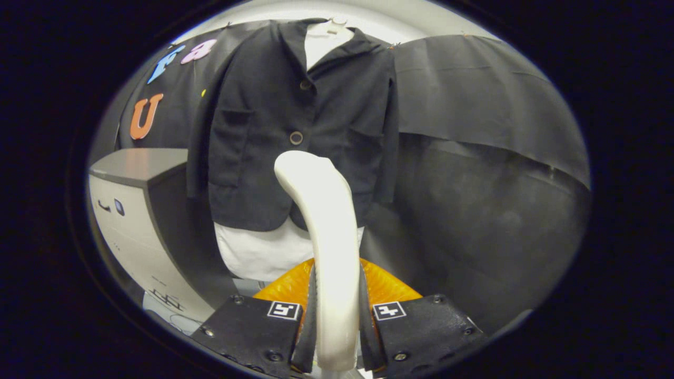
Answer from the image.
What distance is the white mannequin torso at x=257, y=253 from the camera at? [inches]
8.5 inches
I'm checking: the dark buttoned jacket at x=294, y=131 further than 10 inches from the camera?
Nope
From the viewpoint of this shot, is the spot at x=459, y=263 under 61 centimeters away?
Yep
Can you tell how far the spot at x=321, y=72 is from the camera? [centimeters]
18.0 centimeters
